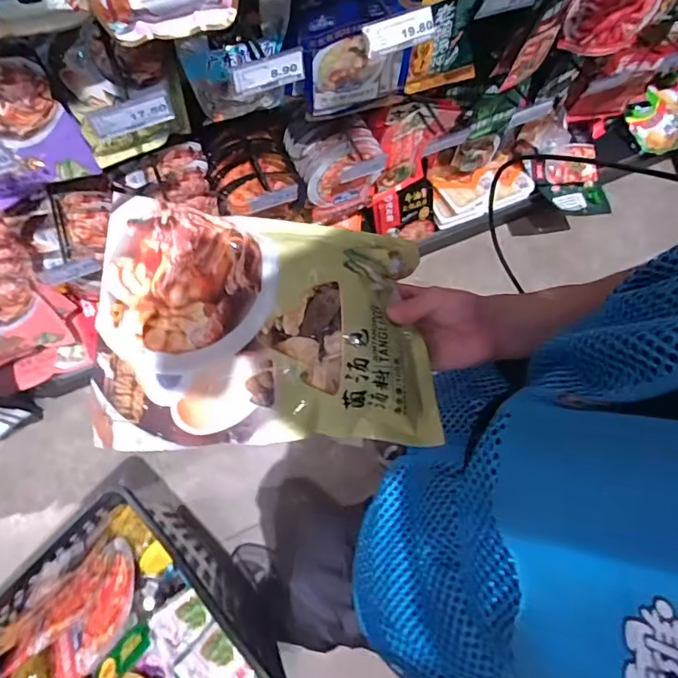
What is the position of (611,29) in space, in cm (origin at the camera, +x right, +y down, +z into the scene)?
(55.8, -64.1, 101.5)

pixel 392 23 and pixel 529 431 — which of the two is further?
pixel 392 23

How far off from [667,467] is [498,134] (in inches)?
45.63

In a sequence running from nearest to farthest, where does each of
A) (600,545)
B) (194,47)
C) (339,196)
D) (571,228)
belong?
(600,545) → (194,47) → (339,196) → (571,228)

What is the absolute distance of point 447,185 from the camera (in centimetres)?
140.7

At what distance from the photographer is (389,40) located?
2.143 ft

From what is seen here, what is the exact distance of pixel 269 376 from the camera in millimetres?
407

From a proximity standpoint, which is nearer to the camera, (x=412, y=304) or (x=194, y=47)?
(x=412, y=304)

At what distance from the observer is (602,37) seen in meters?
1.02

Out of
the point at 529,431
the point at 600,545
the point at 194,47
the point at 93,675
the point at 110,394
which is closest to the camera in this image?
the point at 600,545

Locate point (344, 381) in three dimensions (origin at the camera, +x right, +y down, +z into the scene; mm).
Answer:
(2, 28, 418)

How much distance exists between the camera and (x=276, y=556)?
4.304 feet

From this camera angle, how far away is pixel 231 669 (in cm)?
95.1

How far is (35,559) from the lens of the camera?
2.883 feet

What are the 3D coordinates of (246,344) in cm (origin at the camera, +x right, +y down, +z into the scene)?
(-7.3, 0.0, 40.4)

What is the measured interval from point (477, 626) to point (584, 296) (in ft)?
0.92

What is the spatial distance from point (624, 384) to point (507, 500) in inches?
3.79

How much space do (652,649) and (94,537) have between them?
0.92 meters

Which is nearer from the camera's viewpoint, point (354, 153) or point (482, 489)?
point (482, 489)

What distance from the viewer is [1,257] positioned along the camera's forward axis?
939mm

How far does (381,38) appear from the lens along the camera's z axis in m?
0.65

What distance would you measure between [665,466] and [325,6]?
75.3 centimetres
